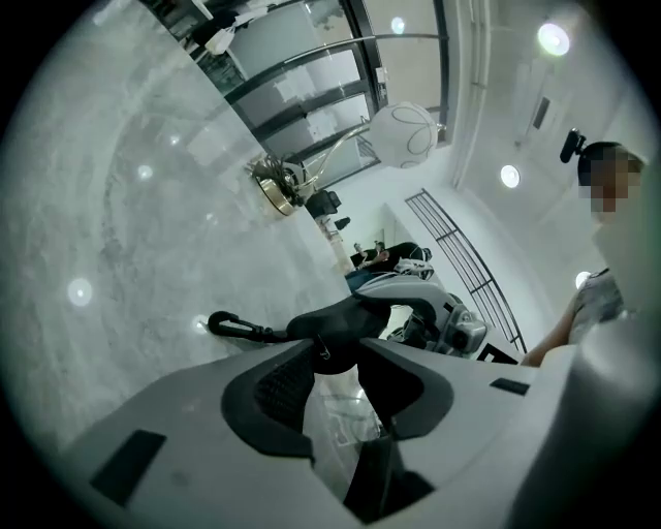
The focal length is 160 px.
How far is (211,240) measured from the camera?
0.107 metres

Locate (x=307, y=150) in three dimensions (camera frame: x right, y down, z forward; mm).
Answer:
(-485, -2136, 2547)

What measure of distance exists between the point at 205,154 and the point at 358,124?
3409 mm

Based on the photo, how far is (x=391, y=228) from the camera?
4.519 m

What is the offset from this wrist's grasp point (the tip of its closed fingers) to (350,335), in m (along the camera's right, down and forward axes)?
(0.007, 0.009, 0.019)

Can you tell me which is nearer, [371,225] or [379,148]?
[379,148]

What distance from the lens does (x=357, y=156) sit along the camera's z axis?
2971 mm

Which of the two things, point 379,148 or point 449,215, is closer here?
point 379,148

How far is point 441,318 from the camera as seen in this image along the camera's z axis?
5.80 inches

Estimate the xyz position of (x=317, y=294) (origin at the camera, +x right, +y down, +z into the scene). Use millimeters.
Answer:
(-29, 60, 294)

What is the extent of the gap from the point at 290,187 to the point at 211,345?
272 mm

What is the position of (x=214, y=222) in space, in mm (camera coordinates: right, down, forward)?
(-105, -36, 116)

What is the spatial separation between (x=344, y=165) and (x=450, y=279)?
11.134ft

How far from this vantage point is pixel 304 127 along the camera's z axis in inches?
85.88

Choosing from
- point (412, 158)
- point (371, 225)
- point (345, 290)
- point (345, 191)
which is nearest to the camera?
point (412, 158)

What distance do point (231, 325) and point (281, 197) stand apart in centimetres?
24.5

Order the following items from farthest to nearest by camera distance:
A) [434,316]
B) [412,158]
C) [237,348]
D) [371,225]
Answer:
[371,225]
[412,158]
[434,316]
[237,348]

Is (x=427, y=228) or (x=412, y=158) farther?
(x=427, y=228)

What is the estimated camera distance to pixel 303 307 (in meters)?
0.214

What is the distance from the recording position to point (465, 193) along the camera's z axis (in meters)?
3.522

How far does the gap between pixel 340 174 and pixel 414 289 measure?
3714 mm

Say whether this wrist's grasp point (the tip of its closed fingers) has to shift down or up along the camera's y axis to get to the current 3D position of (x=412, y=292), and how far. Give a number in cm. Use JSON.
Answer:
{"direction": "up", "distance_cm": 2.3}

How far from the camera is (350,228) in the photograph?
13.680ft

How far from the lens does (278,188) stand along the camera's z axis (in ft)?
0.851

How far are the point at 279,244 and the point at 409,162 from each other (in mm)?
278

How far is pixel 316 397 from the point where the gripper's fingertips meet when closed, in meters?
0.101

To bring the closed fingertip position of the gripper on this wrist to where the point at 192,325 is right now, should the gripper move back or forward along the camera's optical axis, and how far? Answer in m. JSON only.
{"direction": "back", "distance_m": 0.042}
